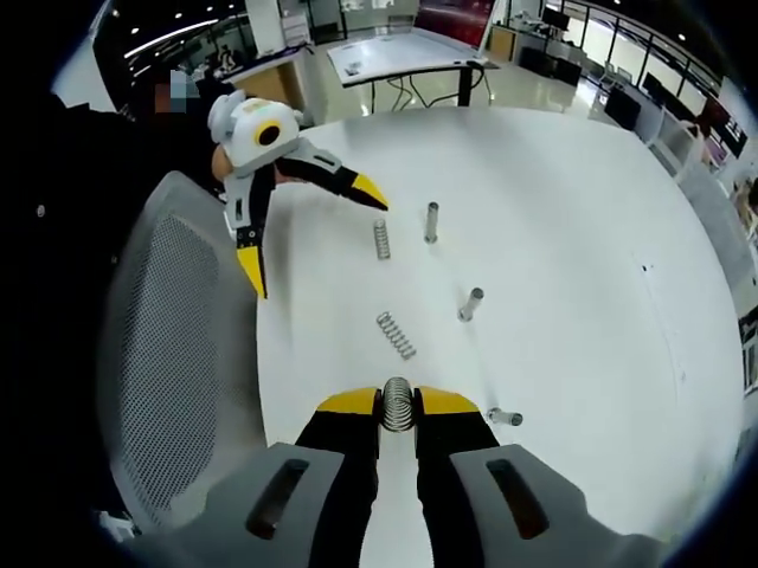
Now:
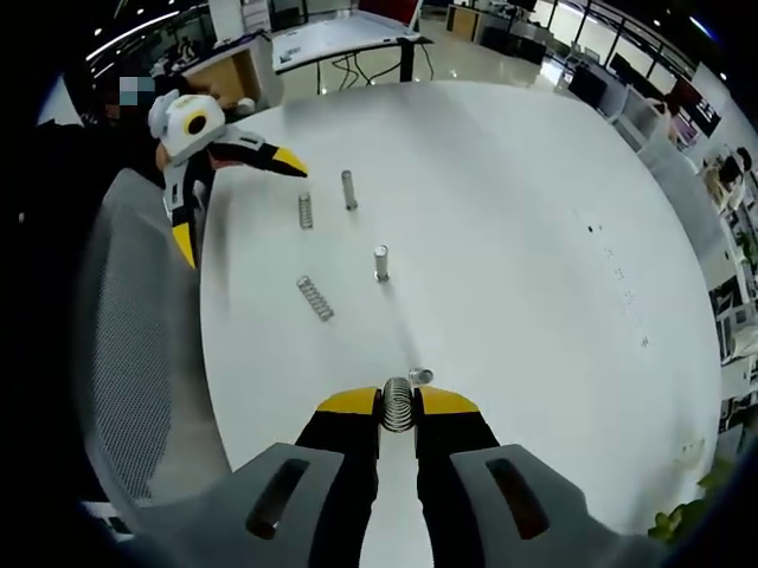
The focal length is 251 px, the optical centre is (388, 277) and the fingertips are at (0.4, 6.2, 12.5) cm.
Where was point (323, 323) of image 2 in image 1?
[404, 362]
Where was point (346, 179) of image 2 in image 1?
[432, 212]
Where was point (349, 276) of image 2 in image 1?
[432, 314]
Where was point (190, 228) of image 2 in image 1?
[258, 253]
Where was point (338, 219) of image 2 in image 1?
[416, 251]
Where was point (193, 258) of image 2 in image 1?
[261, 285]
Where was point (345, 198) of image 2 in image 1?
[424, 229]
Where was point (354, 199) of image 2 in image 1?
[435, 232]
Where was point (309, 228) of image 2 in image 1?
[387, 259]
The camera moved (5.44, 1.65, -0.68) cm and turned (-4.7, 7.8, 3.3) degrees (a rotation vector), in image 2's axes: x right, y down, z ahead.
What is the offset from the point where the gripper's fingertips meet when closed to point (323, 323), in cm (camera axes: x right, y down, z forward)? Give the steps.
In image 1: (404, 362)
Lens distortion: too large to triangulate
Depth ≈ 25.1 cm
Right of the camera ≈ -6.8 cm
Down from the camera ≈ 4.8 cm
Offset = (right, down, depth) - fingertips = (-6.8, 4.8, 25.1) - (0.4, 6.2, 12.5) = (-7.2, -1.4, 12.6) cm
Between the fingers? no
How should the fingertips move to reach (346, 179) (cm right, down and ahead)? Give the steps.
In image 1: (432, 212)
Lens distortion: too large to triangulate
Depth ≈ 25.6 cm
Right of the camera ≈ -4.6 cm
Down from the camera ≈ -10.8 cm
Offset = (right, down, depth) - fingertips = (-4.6, -10.8, 25.6) - (0.4, 6.2, 12.5) = (-5.0, -17.0, 13.1) cm
Between the fingers? no
